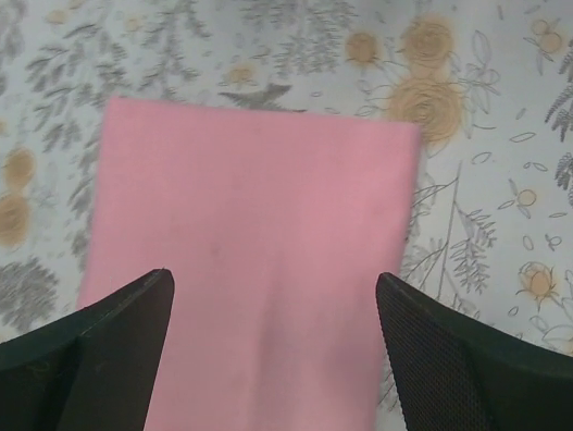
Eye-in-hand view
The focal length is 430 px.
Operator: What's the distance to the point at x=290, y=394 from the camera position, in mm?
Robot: 250 millimetres
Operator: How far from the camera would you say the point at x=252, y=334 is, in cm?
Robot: 25.4 centimetres
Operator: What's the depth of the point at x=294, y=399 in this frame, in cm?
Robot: 25.0 centimetres
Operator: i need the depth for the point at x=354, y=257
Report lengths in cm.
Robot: 24.9 centimetres
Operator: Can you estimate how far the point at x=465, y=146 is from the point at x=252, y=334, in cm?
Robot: 16.9 centimetres
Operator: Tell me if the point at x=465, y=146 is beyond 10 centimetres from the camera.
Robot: yes
